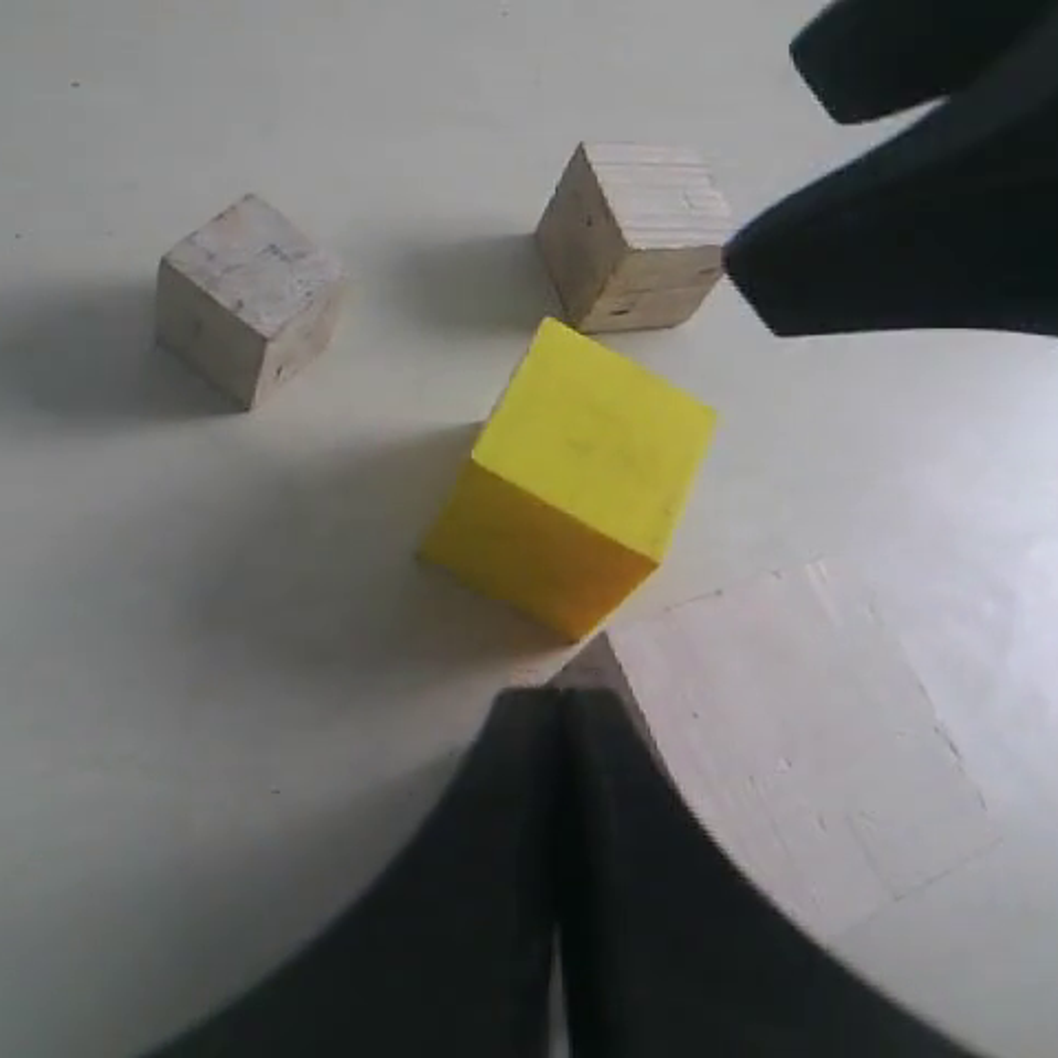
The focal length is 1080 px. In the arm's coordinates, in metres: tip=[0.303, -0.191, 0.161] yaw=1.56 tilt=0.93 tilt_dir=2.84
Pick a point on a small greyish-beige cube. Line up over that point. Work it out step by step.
Small greyish-beige cube: at (245, 292)
Where the gripper would land: (298, 951)
Gap right in the image: about -0.041 m
Gap up in the image: about 0.168 m
Image right, in the arm's axes = (cos(yaw), sin(yaw)) = (cos(1.56), sin(1.56)) = (0.011, 1.000)
Image up, in the arm's axes = (-sin(yaw), cos(yaw)) = (-1.000, 0.011)
Move = gap right * image right + gap up * image up = -0.041 * (0.011, 1.000) + 0.168 * (-1.000, 0.011) = (-0.168, -0.039) m
Target = tip + move = (0.303, -0.191) + (-0.168, -0.039) = (0.135, -0.230) m
Length of the move = sqrt((-0.168)^2 + (-0.039)^2) = 0.172 m
Lined up to begin with (within 0.02 m)? 0.172 >= 0.02, so no
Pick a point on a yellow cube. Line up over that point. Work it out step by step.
Yellow cube: at (565, 508)
Where the gripper would land: (298, 951)
Gap right in the image: about 0.047 m
Gap up in the image: about 0.103 m
Image right, in the arm's axes = (cos(yaw), sin(yaw)) = (cos(1.56), sin(1.56)) = (0.011, 1.000)
Image up, in the arm's axes = (-sin(yaw), cos(yaw)) = (-1.000, 0.011)
Move = gap right * image right + gap up * image up = 0.047 * (0.011, 1.000) + 0.103 * (-1.000, 0.011) = (-0.102, 0.048) m
Target = tip + move = (0.303, -0.191) + (-0.102, 0.048) = (0.201, -0.143) m
Length of the move = sqrt((-0.102)^2 + 0.048^2) = 0.113 m
Lined up to begin with (within 0.02 m)? 0.113 >= 0.02, so no
